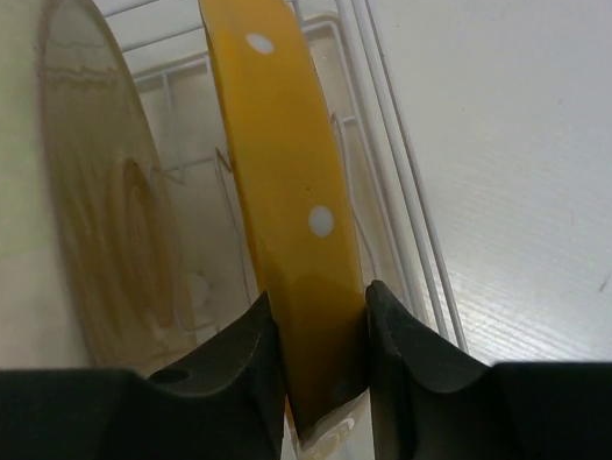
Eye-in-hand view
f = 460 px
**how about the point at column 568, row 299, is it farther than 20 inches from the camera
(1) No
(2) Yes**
(1) No

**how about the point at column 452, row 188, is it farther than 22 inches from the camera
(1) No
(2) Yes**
(1) No

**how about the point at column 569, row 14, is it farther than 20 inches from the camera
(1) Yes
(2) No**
(2) No

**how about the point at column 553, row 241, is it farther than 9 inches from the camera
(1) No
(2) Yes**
(2) Yes

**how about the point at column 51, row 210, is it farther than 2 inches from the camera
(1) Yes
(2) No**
(1) Yes

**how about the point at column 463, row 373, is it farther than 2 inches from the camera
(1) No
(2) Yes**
(2) Yes

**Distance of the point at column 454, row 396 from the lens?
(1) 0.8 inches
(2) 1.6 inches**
(2) 1.6 inches

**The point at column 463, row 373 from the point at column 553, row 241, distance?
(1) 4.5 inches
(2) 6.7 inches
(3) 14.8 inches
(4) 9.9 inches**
(4) 9.9 inches

